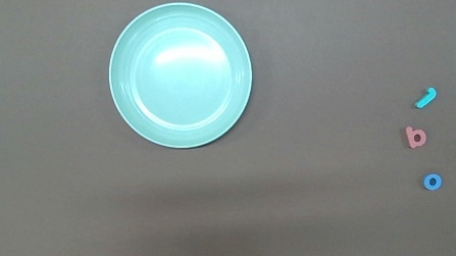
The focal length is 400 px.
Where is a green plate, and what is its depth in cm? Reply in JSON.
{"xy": [181, 68], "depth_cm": 56.0}
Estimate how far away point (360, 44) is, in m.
0.555
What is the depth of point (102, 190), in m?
0.592
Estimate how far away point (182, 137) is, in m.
0.564
